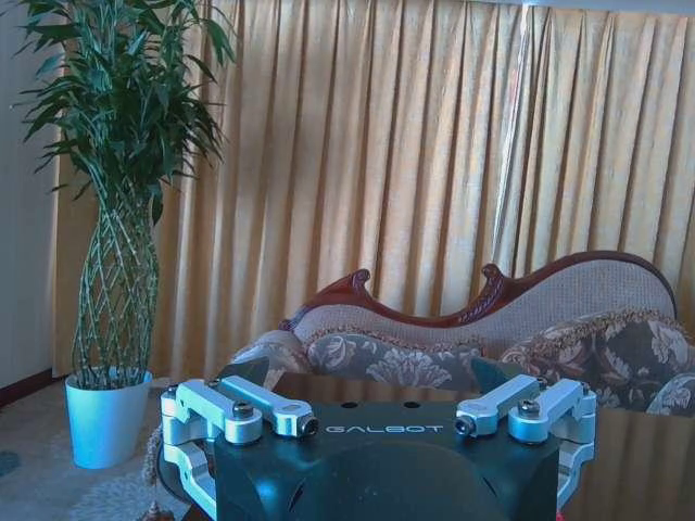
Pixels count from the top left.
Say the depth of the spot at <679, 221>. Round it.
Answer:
233 cm.
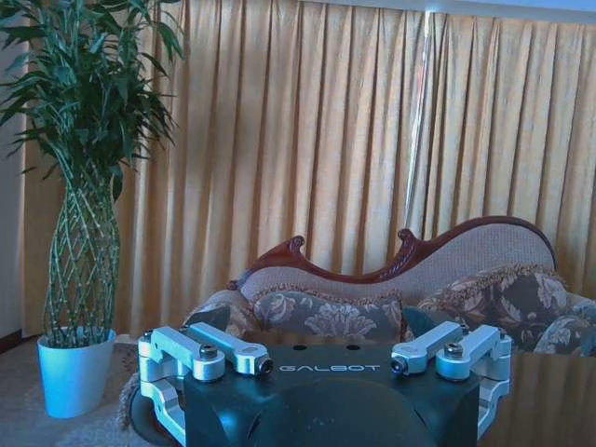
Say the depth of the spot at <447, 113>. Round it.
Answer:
241 cm.
